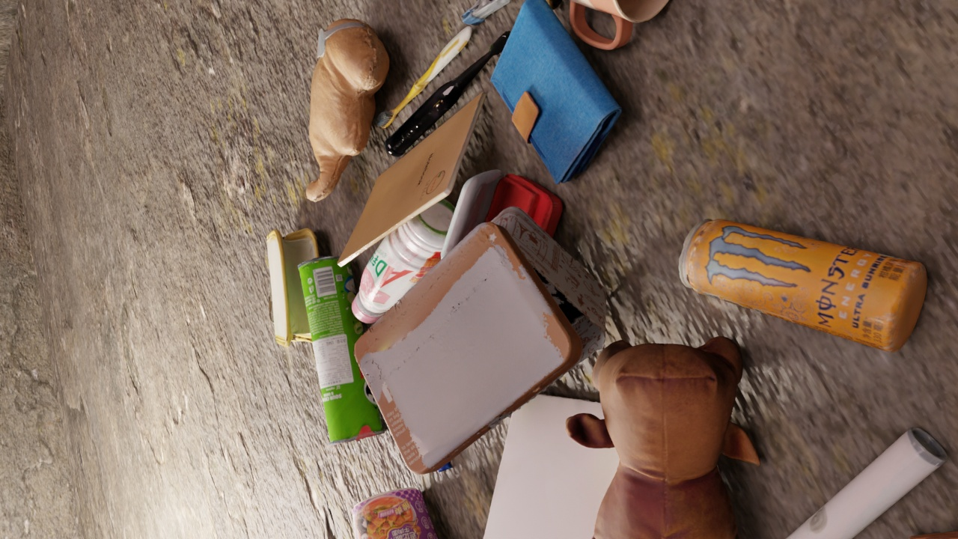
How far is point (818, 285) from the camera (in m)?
0.438
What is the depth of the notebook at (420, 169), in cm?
74.6
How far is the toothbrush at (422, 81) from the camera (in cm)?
78.1
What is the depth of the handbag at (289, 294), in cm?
100.6
